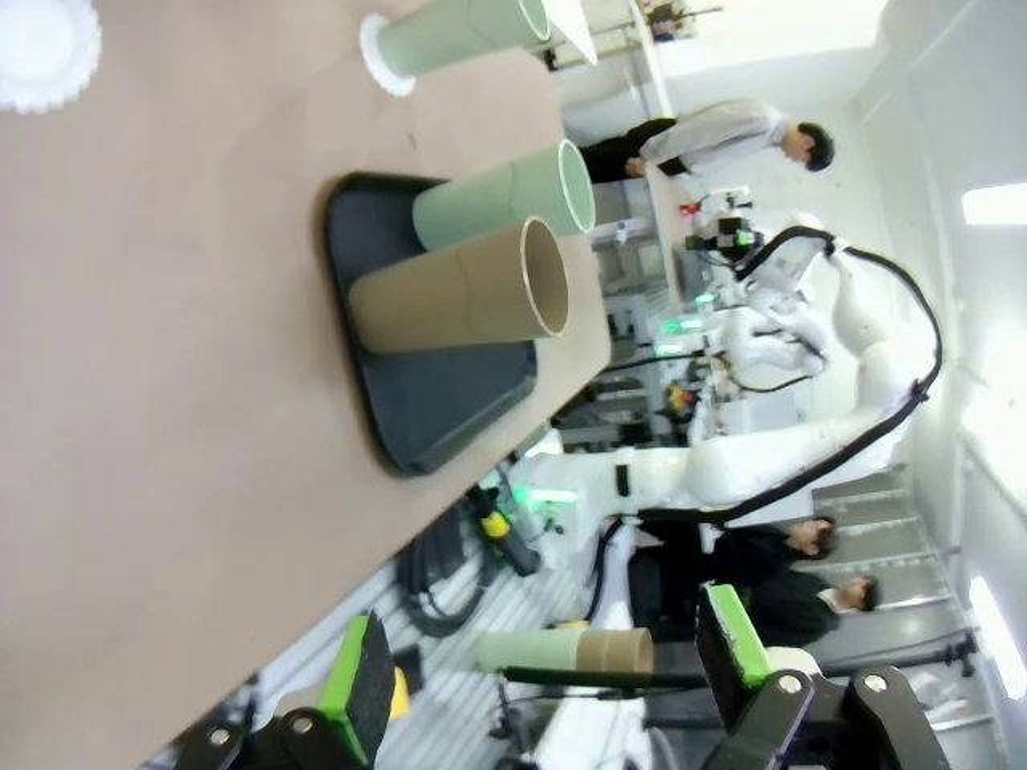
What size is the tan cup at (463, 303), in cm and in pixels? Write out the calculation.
Physical size ≈ 16.9 cm
Edge pixels: (359, 339), (566, 269)
Apparent size = √((566 − 359)² + (339 − 269)²) = 219 px
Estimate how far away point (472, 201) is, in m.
0.503
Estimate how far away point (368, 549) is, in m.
0.435
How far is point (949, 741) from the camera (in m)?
1.993
